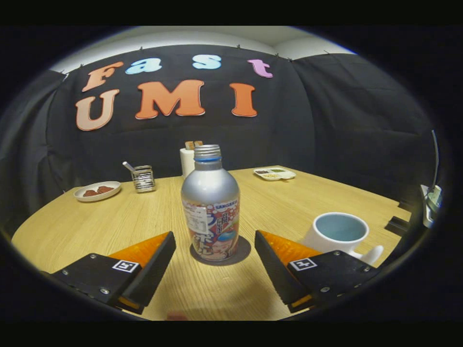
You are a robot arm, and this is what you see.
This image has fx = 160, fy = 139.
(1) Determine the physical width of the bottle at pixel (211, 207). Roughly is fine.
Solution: It measures about 6 cm.
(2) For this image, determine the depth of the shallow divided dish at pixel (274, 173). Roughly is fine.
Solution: It's about 57 cm away.
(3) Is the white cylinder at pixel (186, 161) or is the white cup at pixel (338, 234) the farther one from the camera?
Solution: I'd go with the white cylinder.
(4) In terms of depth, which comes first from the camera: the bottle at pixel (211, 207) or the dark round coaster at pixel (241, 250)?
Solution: It's the bottle.
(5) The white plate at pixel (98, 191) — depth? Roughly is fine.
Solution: 47 cm.
